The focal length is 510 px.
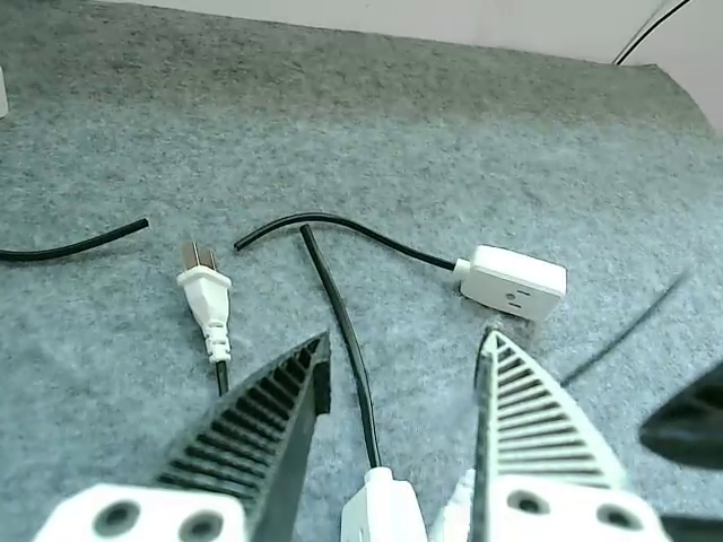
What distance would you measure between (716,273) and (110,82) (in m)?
0.436

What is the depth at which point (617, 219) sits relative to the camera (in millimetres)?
383

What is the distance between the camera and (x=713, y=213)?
0.438m

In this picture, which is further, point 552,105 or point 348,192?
point 552,105

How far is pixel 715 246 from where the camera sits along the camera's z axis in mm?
407

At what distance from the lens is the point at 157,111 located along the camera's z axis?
0.294 meters

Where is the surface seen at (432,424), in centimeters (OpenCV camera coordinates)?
(3.2, 6.9, 23.1)

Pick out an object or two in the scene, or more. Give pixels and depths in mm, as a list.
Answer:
- loose white two-prong plug (203,297): 220 mm
- white outlet socket (512,282): 267 mm

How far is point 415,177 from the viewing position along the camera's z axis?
0.334m

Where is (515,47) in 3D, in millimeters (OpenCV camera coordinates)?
(149, -218, 496)

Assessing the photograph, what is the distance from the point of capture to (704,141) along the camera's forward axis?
525 mm

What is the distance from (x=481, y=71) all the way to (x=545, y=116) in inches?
2.74

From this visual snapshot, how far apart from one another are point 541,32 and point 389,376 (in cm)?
40.9

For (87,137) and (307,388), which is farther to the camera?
(87,137)

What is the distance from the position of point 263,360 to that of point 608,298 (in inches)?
8.95

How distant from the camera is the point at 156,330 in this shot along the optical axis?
214mm

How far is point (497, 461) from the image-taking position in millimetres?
82

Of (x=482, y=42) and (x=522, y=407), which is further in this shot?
(x=482, y=42)
